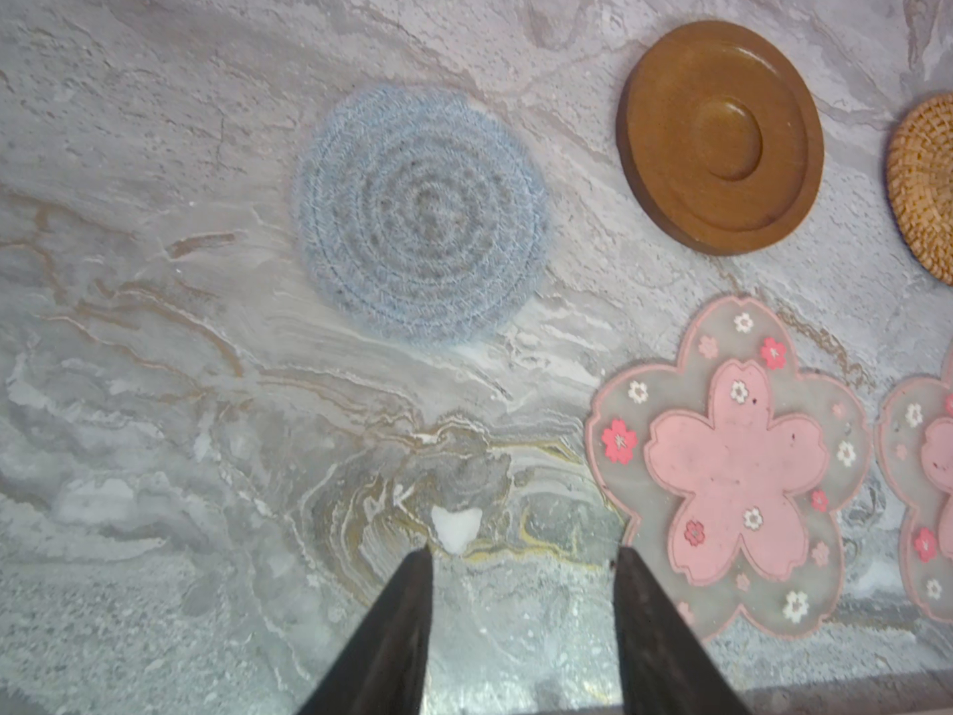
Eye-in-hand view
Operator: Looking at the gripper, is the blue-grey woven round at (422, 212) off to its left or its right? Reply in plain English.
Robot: To bring the tool in line with the blue-grey woven round at (422, 212), nudge it left.
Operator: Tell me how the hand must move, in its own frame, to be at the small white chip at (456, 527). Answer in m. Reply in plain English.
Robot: The fingertips will meet the small white chip at (456, 527) after a gripper-frame move of 0.026 meters to the left, 0.070 meters down and 0.069 meters forward.
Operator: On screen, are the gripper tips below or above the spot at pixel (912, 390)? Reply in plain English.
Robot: In the picture, the gripper tips are below the spot at pixel (912, 390).
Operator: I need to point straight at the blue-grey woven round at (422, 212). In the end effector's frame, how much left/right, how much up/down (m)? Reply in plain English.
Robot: To line the gripper up with the blue-grey woven round at (422, 212) in its own frame, it should move 0.041 meters to the left and 0.037 meters up.
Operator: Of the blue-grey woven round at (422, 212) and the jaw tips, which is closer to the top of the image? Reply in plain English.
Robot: The blue-grey woven round at (422, 212) is nearer the top of the image than the jaw tips.
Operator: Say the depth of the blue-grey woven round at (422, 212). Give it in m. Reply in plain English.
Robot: The camera sees the blue-grey woven round at (422, 212) at a depth of 0.194 meters.
